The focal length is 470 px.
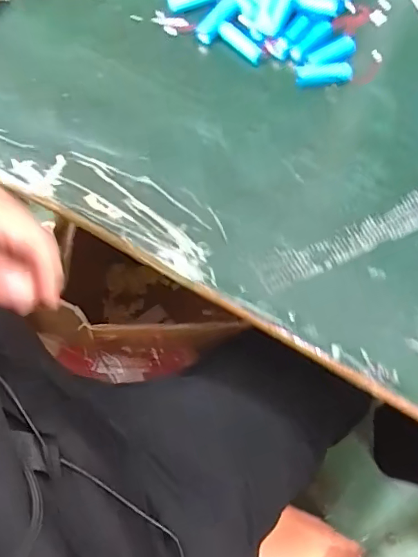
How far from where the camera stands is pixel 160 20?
529mm

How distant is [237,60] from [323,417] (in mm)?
407

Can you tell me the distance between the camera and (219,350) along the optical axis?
586 millimetres

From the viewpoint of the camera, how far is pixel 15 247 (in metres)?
0.327

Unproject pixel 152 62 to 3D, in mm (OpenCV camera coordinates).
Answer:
(-51, -197, 486)

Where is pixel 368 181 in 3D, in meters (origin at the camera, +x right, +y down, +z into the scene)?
(0.144, -0.084, 0.441)

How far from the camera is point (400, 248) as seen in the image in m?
0.408

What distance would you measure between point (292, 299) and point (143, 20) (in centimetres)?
33.3

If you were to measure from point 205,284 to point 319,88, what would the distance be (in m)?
0.234

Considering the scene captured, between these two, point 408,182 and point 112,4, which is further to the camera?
point 112,4

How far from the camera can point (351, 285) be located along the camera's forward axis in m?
0.390

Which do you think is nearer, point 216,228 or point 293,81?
point 216,228

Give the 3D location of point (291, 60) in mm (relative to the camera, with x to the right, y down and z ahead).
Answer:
(81, -205, 497)

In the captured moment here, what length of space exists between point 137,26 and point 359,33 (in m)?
0.217

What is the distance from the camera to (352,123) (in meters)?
0.471

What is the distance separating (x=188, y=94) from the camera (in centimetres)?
47.8

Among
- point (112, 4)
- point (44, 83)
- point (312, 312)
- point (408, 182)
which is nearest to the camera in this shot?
point (312, 312)

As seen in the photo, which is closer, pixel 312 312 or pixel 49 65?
pixel 312 312

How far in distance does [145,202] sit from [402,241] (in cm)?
22.3

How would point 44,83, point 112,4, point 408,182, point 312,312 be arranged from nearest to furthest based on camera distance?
point 312,312, point 408,182, point 44,83, point 112,4

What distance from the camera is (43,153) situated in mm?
451

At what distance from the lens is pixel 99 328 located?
57.5 cm

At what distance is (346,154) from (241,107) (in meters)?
0.110
